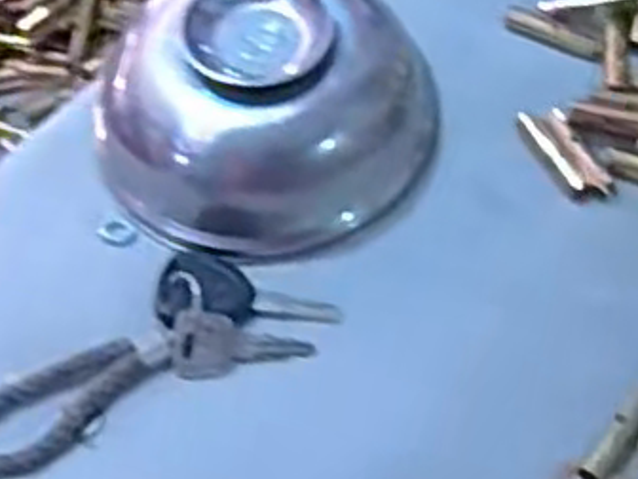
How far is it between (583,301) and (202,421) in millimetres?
149

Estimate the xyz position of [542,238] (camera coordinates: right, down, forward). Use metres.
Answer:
(0.088, -0.001, 0.481)

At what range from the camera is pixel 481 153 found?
50.4 centimetres

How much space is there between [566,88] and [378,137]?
89 millimetres

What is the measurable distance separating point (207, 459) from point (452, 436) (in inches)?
3.43

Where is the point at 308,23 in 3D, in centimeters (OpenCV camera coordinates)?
(-0.4, -8.4, 47.2)

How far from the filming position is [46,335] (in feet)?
1.52

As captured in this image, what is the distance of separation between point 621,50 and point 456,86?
74mm

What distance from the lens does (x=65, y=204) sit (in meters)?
0.50

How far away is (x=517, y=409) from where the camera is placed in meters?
0.44

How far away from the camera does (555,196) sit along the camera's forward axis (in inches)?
19.27

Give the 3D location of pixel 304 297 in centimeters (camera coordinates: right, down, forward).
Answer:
(-0.5, 2.2, 47.4)

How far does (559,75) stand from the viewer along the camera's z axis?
522 millimetres

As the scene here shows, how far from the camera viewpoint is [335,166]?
489 mm

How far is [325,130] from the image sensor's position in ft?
1.60

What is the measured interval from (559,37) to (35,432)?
0.28m

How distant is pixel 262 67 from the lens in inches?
18.85

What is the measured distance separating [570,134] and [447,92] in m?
0.06
